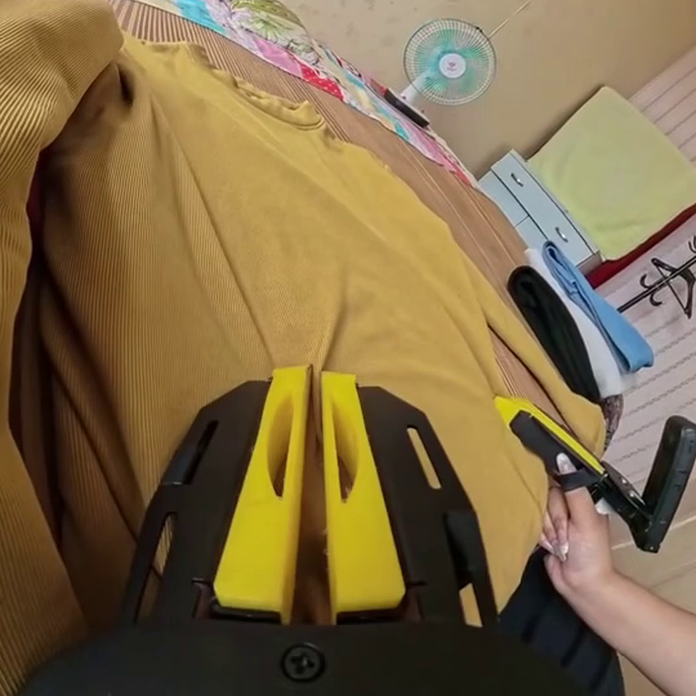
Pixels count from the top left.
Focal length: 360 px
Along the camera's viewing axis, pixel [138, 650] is 3.9 centimeters out.
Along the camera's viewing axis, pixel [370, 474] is 8.5 centimeters out.
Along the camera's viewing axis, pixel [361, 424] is 10.1 centimeters out.
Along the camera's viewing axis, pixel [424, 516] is 7.5 centimeters out.
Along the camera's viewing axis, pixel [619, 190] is 173.6 centimeters out.
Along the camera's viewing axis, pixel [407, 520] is 7.4 centimeters out.
